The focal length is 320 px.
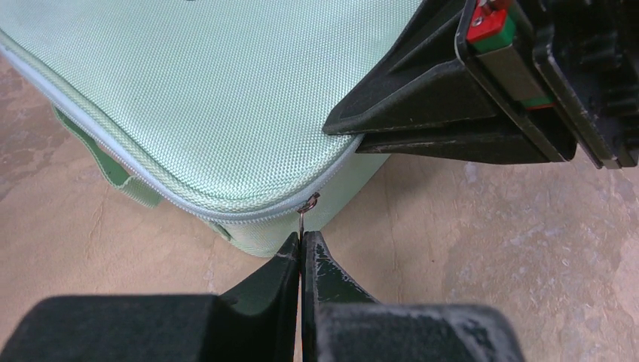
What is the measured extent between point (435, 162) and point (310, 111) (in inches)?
4.90

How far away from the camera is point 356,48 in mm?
160

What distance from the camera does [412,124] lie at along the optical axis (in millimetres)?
110

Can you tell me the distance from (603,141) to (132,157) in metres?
0.160

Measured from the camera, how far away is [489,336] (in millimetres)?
32

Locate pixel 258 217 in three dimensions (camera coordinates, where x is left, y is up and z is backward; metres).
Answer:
(0.025, -0.013, -0.124)

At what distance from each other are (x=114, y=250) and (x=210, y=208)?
14.1 centimetres

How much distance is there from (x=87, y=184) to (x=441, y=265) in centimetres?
25.9

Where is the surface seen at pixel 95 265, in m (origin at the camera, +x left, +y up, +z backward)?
(0.152, -0.053, -0.212)

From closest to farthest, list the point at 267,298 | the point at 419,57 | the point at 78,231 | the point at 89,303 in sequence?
1. the point at 89,303
2. the point at 267,298
3. the point at 419,57
4. the point at 78,231

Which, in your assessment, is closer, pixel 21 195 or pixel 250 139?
pixel 250 139

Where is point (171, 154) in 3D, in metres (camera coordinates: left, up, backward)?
(0.062, 0.012, -0.131)

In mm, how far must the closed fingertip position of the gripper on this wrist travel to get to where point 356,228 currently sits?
70

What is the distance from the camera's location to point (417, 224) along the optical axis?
0.210 meters

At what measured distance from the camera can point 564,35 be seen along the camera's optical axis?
0.068 meters

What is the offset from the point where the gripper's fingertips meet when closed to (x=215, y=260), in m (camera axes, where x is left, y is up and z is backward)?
(0.063, -0.024, -0.060)

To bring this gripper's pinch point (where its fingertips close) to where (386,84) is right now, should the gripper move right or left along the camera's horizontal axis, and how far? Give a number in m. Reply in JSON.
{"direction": "right", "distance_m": 0.030}

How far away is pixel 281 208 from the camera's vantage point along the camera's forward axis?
0.125 meters

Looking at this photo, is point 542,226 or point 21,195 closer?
point 542,226

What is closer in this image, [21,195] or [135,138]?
[135,138]

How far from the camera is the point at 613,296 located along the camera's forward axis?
0.598 feet

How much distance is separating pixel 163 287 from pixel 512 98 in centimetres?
21.0

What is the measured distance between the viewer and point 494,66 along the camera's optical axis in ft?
0.241

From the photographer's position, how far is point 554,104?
78 mm

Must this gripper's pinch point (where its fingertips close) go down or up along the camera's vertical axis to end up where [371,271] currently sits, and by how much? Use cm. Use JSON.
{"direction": "down", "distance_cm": 2.9}

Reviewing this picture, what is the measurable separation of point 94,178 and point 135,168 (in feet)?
0.488

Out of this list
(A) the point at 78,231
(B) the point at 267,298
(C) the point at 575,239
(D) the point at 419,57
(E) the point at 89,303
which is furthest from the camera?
(A) the point at 78,231
